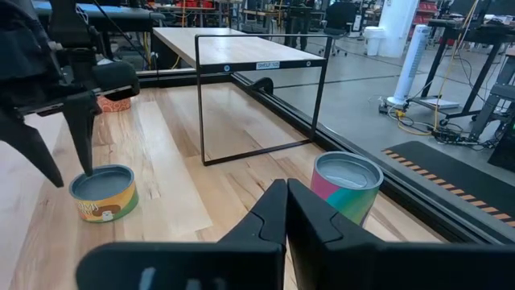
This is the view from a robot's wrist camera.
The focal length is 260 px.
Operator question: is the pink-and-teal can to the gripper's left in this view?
Nope

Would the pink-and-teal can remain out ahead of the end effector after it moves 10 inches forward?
Nope

